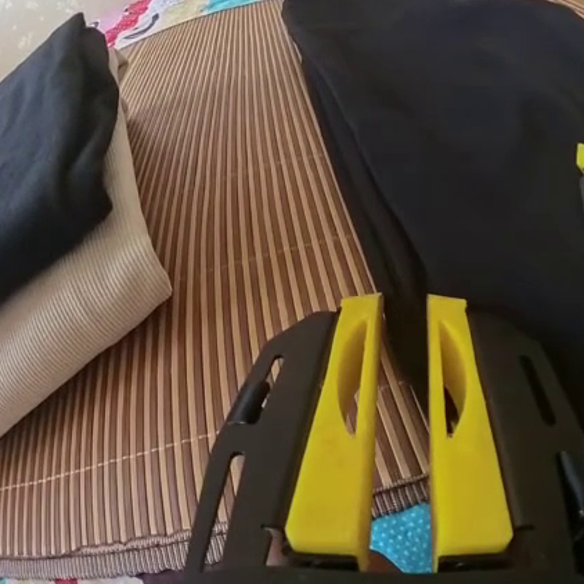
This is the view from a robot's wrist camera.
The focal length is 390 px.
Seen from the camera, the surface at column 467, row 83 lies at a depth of 31 cm.
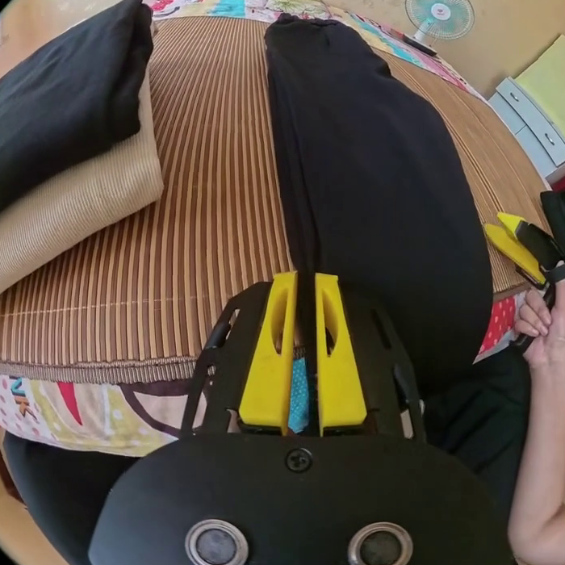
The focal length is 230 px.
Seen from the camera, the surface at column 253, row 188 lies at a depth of 25 cm.
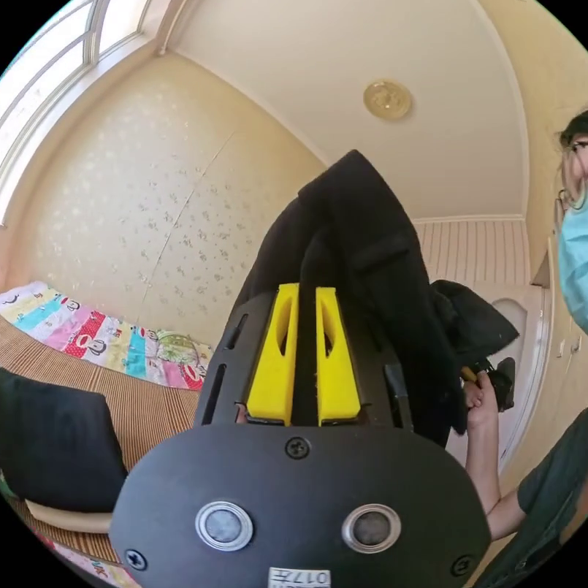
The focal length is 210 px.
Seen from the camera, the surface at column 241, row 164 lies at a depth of 213 cm.
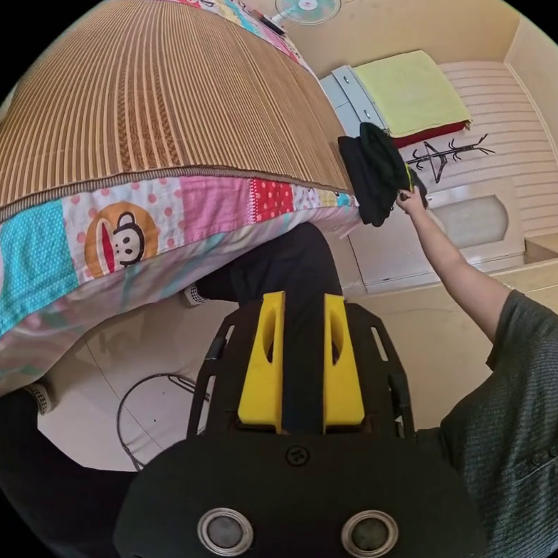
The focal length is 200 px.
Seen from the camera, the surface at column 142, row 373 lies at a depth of 71 cm.
